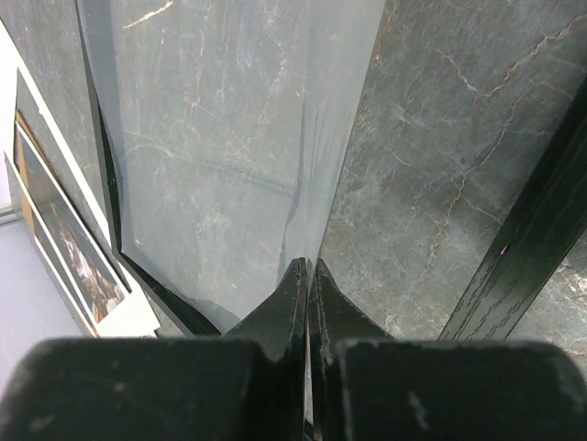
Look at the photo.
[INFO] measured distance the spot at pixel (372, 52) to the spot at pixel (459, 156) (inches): 2.1
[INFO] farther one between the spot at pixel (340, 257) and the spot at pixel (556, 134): spot at pixel (340, 257)
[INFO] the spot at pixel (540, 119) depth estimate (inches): 4.7
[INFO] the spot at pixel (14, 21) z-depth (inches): 17.2
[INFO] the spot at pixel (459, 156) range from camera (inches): 5.6
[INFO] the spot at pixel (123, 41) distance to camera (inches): 11.3
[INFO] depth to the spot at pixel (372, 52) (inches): 6.0
